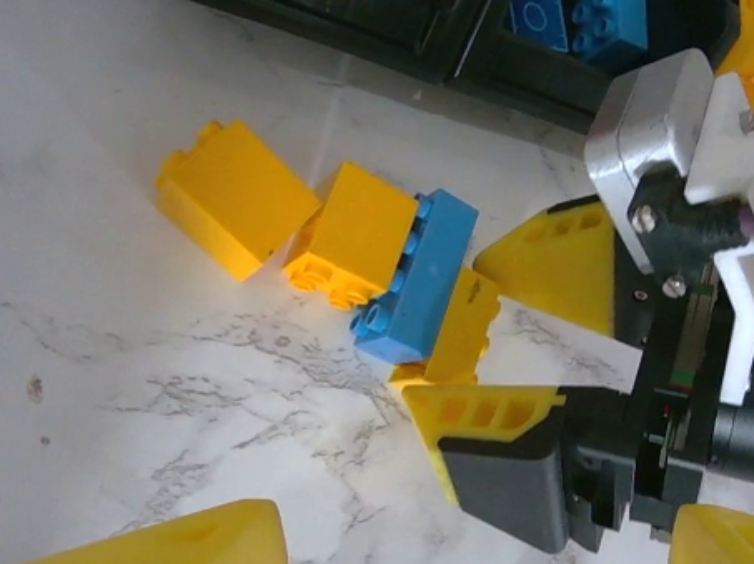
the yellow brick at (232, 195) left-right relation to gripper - left
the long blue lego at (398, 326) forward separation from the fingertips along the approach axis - 0.136 metres
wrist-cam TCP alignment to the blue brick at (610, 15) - right by 0.061 metres / up by 0.052 metres
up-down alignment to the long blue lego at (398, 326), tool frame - down by 0.040 metres
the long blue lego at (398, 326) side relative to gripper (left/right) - left
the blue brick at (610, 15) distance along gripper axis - 0.285 metres
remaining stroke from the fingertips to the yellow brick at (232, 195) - 0.132 metres
